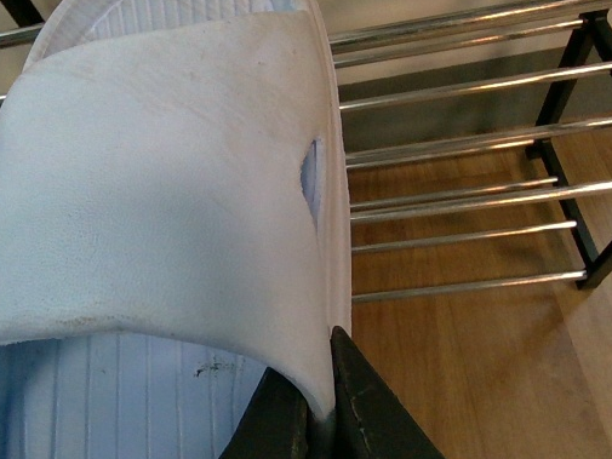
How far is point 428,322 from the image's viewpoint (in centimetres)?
52.6

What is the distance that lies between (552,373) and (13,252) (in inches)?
20.57

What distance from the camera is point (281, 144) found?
9.5 centimetres

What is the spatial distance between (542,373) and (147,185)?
19.95 inches

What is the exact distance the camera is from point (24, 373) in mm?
117

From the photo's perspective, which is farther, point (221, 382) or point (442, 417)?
point (442, 417)

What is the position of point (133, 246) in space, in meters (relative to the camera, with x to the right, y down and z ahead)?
(-0.026, 0.003, 0.072)

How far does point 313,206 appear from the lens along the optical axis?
0.342ft

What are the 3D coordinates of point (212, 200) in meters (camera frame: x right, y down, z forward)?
(-0.016, -0.005, 0.080)

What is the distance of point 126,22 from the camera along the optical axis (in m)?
0.153

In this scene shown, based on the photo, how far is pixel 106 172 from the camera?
0.267ft

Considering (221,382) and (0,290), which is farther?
(221,382)

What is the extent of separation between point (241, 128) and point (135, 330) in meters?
0.043

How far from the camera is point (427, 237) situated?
575 millimetres

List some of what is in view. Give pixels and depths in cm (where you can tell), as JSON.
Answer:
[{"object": "pale blue slide sandal", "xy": [146, 230], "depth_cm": 7.4}, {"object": "shoe rack", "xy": [472, 145]}]

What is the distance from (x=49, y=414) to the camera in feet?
0.390

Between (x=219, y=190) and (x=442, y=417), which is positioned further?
(x=442, y=417)

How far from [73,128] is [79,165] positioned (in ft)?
0.034
